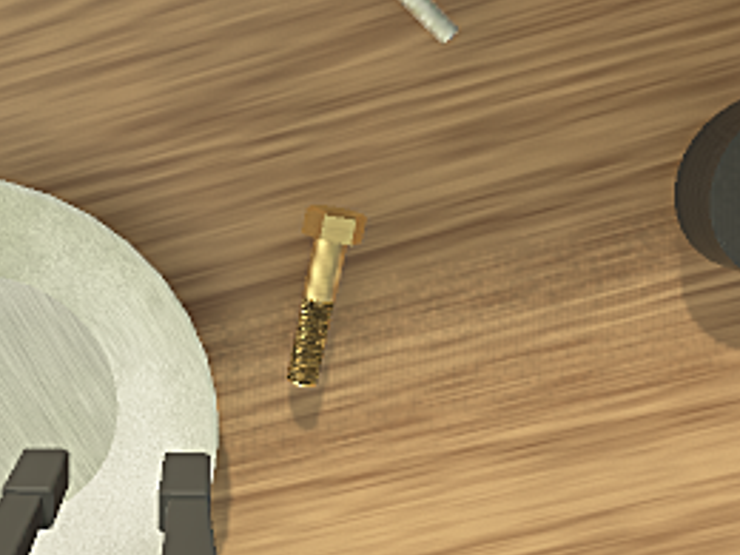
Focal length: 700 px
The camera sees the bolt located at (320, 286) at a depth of 24.7 cm.
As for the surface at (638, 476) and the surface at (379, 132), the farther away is the surface at (638, 476).
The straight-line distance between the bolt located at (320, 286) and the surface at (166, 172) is 6.9 cm.
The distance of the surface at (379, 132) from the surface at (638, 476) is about 17.2 cm.
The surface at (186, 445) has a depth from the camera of 24.8 cm.
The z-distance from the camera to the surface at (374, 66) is 24.7 cm.
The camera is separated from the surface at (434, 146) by 25.8 cm.
